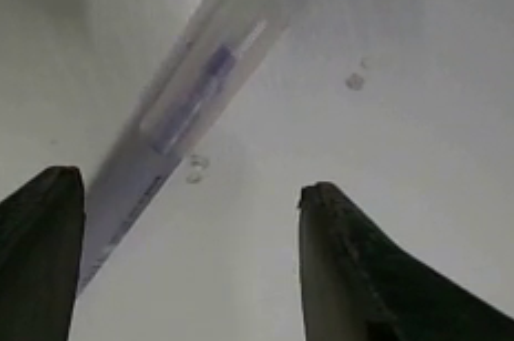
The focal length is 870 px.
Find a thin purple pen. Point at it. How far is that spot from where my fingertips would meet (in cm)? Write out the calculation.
Where the fingertips would meet: at (185, 194), depth ~ 14.9 cm
Thin purple pen: at (180, 87), depth ~ 17.9 cm
Forward = object depth - fingertip depth = 17.9 - 14.9 = 3.0 cm
Right of the fingertips ~ -0.2 cm
Down from the fingertips ~ -1.9 cm
Straight-line distance = sqrt(forward**2 + right**2 + down**2) = sqrt(3.0**2 + (-0.2)**2 + (-1.9)**2) = 3.6 cm
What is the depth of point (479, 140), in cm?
19.3
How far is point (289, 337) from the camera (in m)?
0.228
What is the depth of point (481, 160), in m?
0.196
